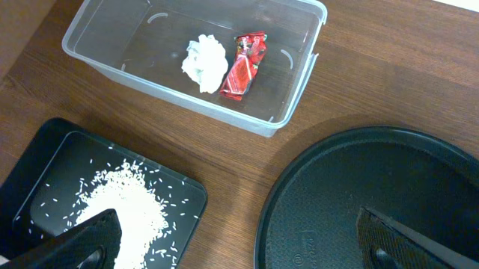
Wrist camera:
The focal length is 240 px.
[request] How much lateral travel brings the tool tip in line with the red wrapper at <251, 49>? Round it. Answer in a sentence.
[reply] Centering the tool tip on the red wrapper at <251, 49> calls for a sideways translation of 0.02 m to the right.
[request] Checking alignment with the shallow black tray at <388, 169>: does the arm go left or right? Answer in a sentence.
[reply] The side of the gripper that the shallow black tray at <388, 169> is on is the right.
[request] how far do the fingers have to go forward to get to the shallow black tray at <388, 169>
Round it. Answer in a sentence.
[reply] Along where the gripper points, the separation between its tips and the shallow black tray at <388, 169> is 0.22 m.
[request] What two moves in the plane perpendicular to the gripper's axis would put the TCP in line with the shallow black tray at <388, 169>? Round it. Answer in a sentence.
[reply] The in-plane displacement from the gripper axis to the shallow black tray at <388, 169> amounts to 0.22 m to the right and 0.13 m down.
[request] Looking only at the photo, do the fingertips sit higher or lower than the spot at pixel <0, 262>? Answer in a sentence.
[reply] In the photo, the fingertips appear higher than the spot at pixel <0, 262>.
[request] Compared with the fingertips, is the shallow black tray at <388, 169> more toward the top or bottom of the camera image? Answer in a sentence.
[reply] The shallow black tray at <388, 169> is nearer the top of the camera image than the fingertips.
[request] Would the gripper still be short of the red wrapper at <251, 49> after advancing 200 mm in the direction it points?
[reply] Yes
